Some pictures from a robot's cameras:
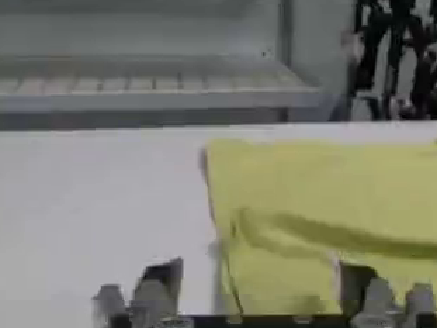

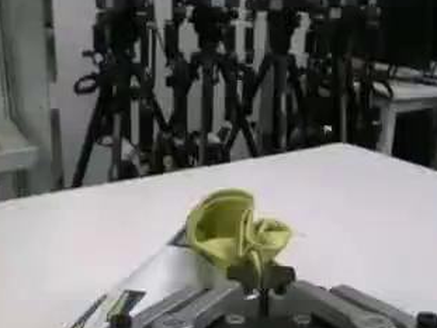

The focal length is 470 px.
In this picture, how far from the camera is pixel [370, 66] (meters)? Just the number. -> 1.513
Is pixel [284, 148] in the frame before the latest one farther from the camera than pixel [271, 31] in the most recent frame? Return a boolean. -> False
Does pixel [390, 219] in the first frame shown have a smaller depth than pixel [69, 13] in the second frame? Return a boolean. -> True
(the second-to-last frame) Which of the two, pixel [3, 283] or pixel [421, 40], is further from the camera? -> pixel [421, 40]
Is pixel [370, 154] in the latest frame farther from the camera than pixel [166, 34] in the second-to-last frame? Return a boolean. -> False
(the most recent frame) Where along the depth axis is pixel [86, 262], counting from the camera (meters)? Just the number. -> 0.423
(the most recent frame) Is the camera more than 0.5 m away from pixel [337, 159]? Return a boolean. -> True
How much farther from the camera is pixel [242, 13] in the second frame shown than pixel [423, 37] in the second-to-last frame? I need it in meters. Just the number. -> 0.513
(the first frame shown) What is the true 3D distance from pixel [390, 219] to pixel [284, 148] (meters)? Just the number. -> 0.153
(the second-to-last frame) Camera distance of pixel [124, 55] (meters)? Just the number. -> 1.274
